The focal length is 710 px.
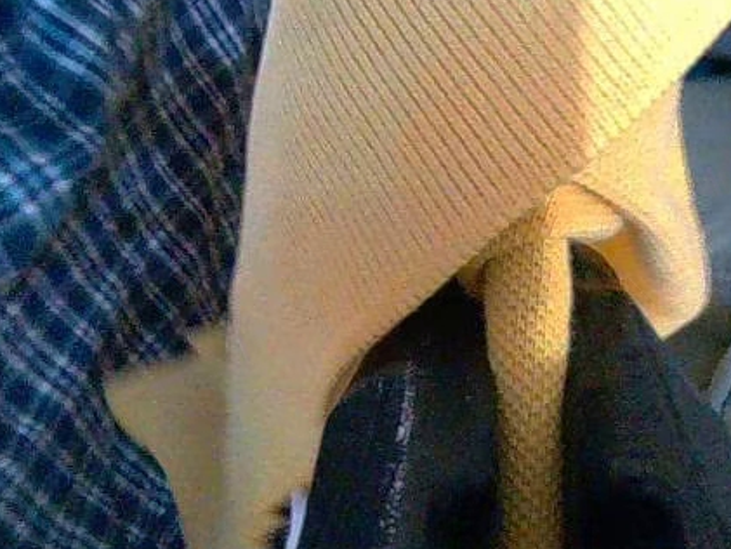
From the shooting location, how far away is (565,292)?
0.222 feet

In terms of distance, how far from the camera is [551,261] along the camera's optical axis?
0.223 ft

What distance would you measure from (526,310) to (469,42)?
2.6 centimetres

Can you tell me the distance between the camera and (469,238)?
0.217 ft

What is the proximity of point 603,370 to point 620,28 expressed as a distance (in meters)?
0.031

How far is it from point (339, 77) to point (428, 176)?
0.015 metres

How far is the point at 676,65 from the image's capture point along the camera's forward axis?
6.1cm

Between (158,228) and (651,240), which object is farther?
(158,228)

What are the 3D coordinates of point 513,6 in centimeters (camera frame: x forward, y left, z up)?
(6.0, -1.3, 2.4)

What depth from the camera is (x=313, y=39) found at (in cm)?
7.5

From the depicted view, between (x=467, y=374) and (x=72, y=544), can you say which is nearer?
(x=467, y=374)

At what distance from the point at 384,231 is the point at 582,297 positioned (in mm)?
22

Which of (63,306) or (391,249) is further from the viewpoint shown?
(63,306)

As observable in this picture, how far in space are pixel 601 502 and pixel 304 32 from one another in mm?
55

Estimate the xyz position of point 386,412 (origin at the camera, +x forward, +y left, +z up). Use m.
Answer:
(0.061, -0.002, -0.012)

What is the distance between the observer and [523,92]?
6.1 cm

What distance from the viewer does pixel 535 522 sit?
63mm

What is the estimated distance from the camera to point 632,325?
0.219ft

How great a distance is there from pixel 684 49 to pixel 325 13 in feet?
0.119

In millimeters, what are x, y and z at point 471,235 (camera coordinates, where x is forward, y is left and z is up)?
(66, -10, 4)

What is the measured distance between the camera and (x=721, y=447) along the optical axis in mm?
59
